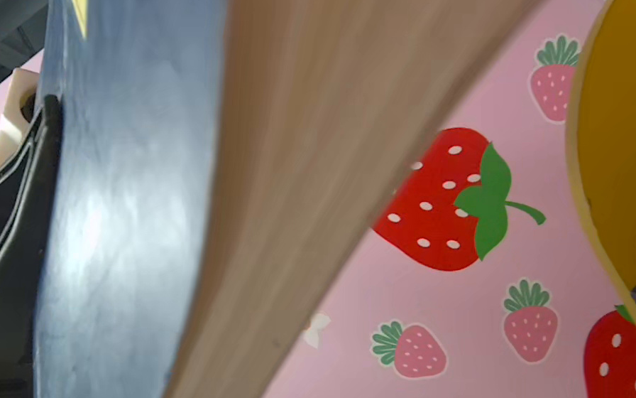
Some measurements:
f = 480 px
What is the distance between the camera and point (x=441, y=289)? 24.8 inches.
Which one is deeper in the image, point (x=586, y=45) or point (x=343, y=347)? Point (x=343, y=347).
which one closer to camera, point (x=523, y=315) or point (x=5, y=111)? Point (x=5, y=111).
Judge whether point (x=617, y=350) lies more than 60 inches away from the camera. Return a boolean. False
What depth does the camera see point (x=524, y=316) at? 24.6 inches.
Estimate the real-world distance between point (x=586, y=45) and point (x=441, y=289). 17.3 inches.
Now find how far point (x=5, y=111) is from point (x=617, y=350). 27.1 inches.
